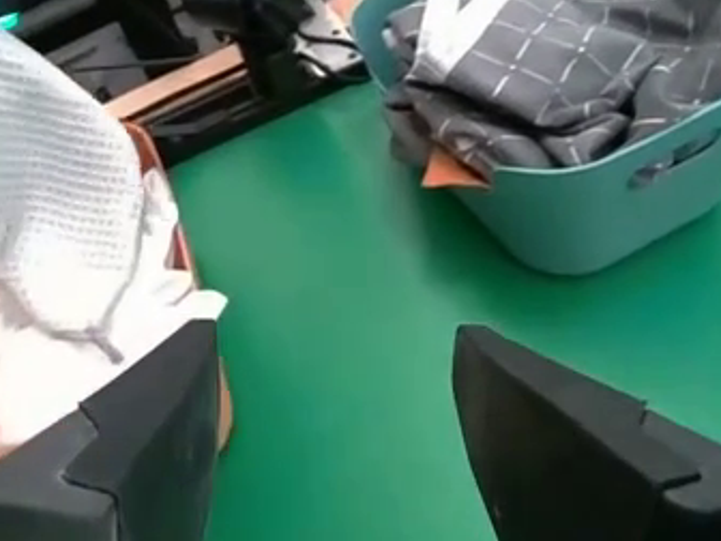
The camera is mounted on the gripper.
1. How far is the grey grid towel at [610, 48] displaced vertically from the end effector's aim, in the end effector frame, in millimeters?
up by 12 millimeters
2. Relative to the hand, does the grey grid towel at [610, 48] fall on the left or right?
right
3. Would you need to slide right to line up with the teal basket at [571, 217]? Write 1 for yes and 0 for no.
1
